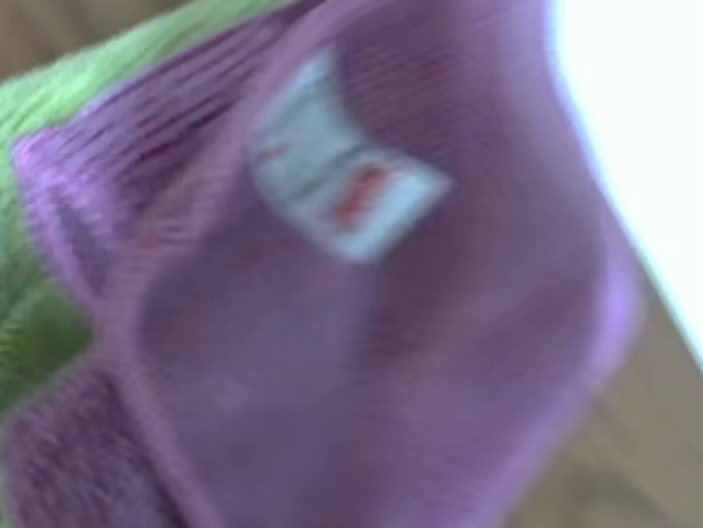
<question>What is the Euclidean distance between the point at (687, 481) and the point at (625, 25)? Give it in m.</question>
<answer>It's about 0.205m.</answer>
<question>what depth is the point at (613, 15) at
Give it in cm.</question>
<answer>It's about 29.4cm away.</answer>
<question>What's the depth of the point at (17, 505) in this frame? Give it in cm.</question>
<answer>It's roughly 12.2cm from the lens.</answer>
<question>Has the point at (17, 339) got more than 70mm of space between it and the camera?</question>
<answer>Yes.</answer>
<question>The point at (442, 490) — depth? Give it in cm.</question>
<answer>15.9cm.</answer>
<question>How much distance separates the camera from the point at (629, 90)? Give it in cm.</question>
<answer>The camera is 31.0cm from the point at (629, 90).</answer>
